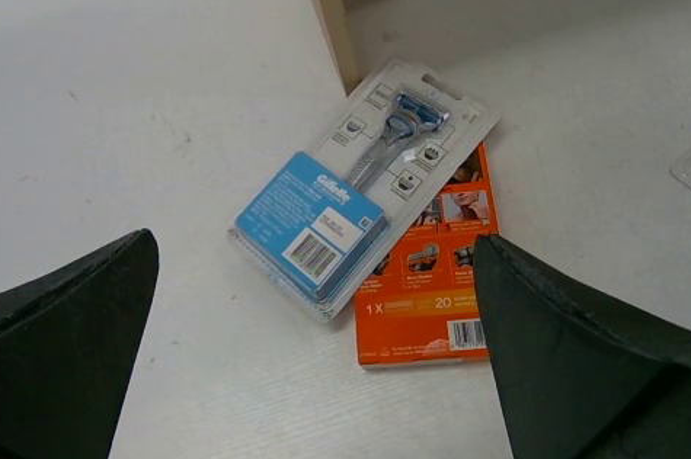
Estimate depth: the orange box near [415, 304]. Report lengths in mm. Format: JSON Answer: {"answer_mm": 362}
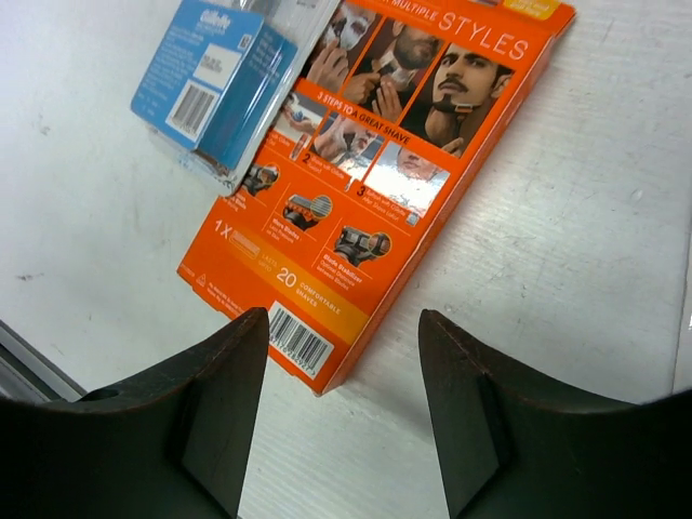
Estimate depth: the orange box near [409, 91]. Report lengths in mm. Format: JSON Answer: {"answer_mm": 181}
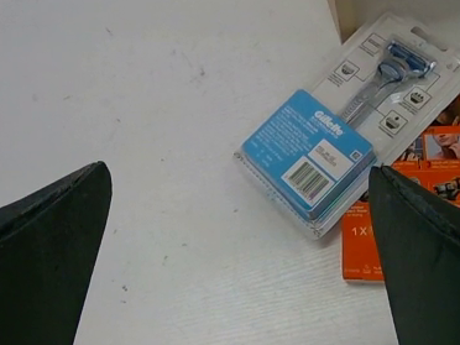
Estimate depth: the orange box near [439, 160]. Report lengths in mm. Format: JSON Answer: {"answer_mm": 362}
